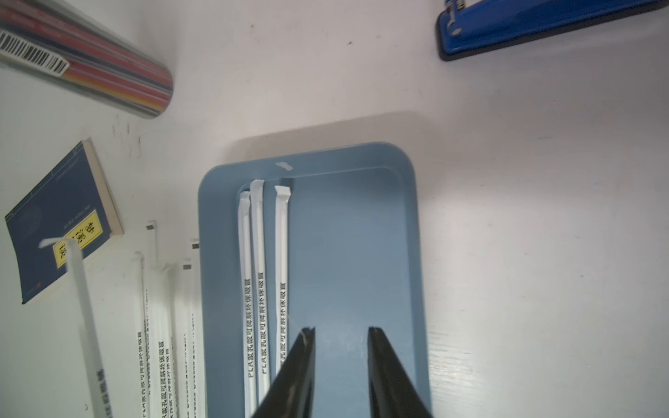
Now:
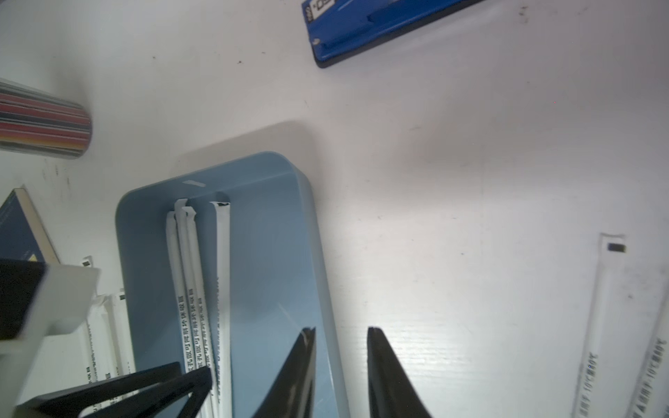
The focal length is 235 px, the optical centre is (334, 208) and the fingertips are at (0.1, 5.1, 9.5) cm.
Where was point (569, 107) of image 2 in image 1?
out of view
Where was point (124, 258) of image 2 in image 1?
[206, 231]
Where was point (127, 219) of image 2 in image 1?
[211, 192]
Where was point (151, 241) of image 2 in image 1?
[226, 218]
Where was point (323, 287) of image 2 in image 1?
[419, 290]
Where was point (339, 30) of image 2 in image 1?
[485, 23]
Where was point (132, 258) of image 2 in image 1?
[211, 232]
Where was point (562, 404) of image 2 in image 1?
out of view
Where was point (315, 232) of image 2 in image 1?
[414, 231]
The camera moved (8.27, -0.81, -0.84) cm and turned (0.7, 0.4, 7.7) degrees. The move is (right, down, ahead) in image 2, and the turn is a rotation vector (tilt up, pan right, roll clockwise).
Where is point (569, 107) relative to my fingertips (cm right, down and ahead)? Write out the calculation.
Match in image 1: out of view, so can't triangulate
Depth ≈ 15.8 cm
Right of the camera ≈ 15.9 cm
Down from the camera ≈ -6.3 cm
From the fingertips = (right, down, depth) − fingertips = (15.9, -6.3, 15.8) − (0.1, 5.1, 9.5) = (15.8, -11.4, 6.3) cm
If I closed now, would that point be between the fingertips? no
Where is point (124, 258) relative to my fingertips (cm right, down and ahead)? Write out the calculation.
Match in image 1: (206, 231)
Lens distortion: small
Corrected for the turn = (206, 231) rotated by (-0.7, -0.4, -7.7) degrees = (208, 251)
Parallax in x = 208 − 124 = 84 px
Pixels from centre = 208 − 334 = -126 px
Depth = (focal length × move right − pixels from centre × move ahead) / parallax = (235 × 8.27 − (-126) × (-0.84)) / 84 = (1943.45 − 105.84) / 84 = 1837.61 / 84 = 21.9 cm
Right of the camera ≈ -19.6 cm
Down from the camera ≈ 4.4 cm
From the fingertips = (right, down, depth) − fingertips = (-19.6, 4.4, 21.9) − (0.1, 5.1, 9.5) = (-19.7, -0.7, 12.4) cm
If I closed now, would that point be between the fingertips? no
